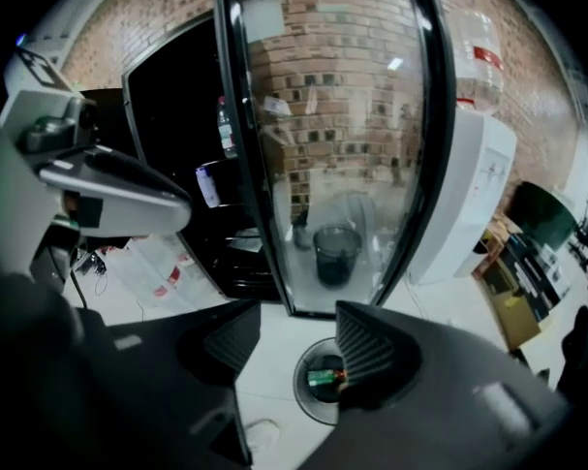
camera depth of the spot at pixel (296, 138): 23 centimetres.
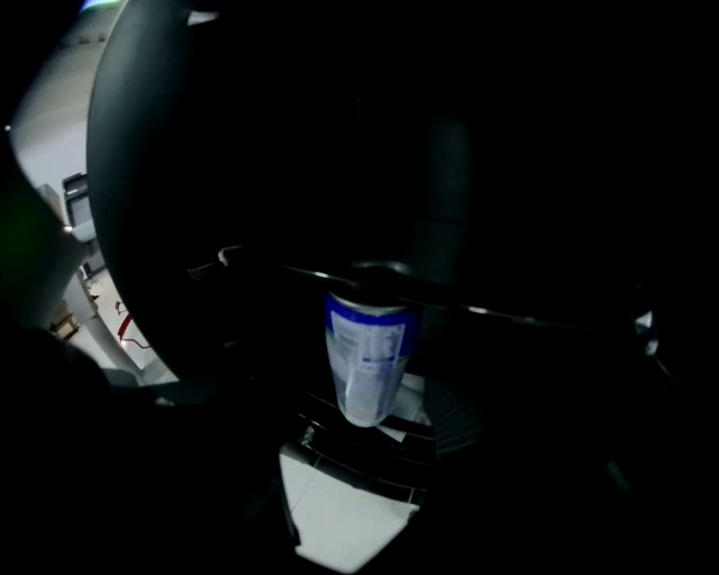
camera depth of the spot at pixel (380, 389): 9 centimetres.
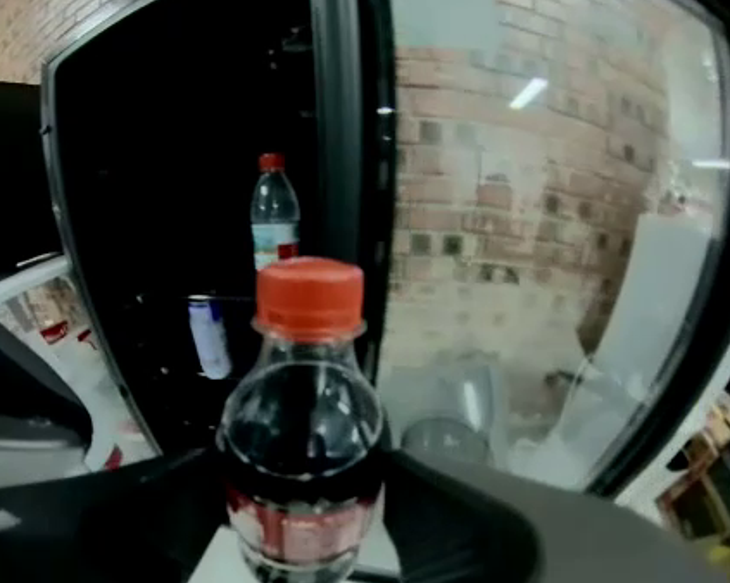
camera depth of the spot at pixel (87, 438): 5 centimetres.
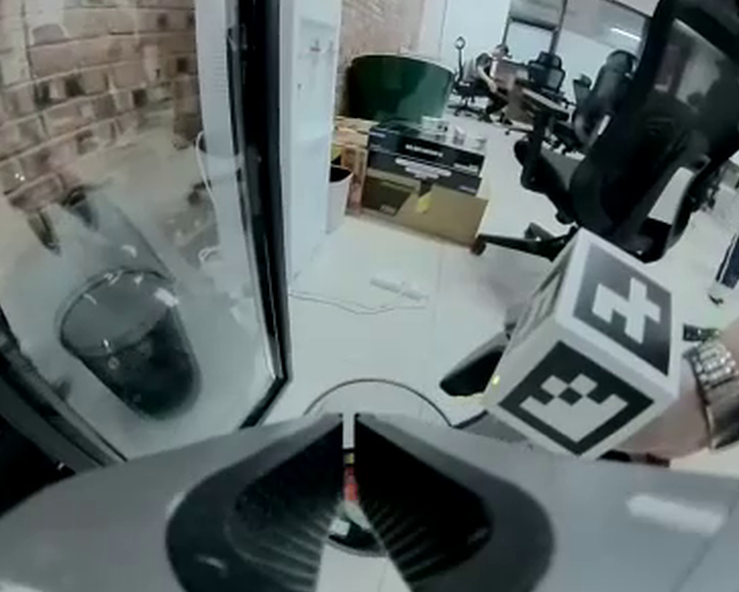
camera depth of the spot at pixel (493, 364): 25 centimetres.
